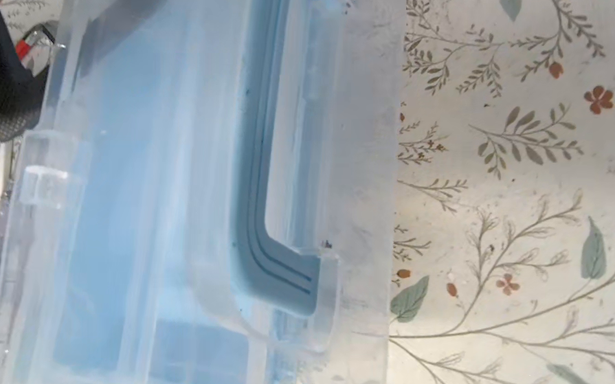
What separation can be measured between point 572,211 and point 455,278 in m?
0.08

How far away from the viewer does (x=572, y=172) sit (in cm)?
29.8

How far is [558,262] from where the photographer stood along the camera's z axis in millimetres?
289

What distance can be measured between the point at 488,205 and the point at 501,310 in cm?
6.2

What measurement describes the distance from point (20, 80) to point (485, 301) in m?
0.27

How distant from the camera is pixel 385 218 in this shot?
31.8 centimetres

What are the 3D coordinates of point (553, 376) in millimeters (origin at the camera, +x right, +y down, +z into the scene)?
(142, 101, 278)

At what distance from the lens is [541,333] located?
0.931 ft

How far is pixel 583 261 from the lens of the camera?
0.940 ft

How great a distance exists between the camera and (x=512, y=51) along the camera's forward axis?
322 millimetres

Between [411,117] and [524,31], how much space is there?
0.303 feet

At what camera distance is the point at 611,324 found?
0.907 ft

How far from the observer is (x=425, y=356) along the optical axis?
296mm

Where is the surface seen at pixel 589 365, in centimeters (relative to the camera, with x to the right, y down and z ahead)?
(16.1, 9.4, 27.5)

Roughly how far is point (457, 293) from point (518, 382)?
2.25 inches

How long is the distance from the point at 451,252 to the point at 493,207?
0.04 metres

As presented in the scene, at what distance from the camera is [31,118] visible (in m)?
0.15

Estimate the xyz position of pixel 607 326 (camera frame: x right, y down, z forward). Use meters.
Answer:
(0.172, 0.073, 0.277)
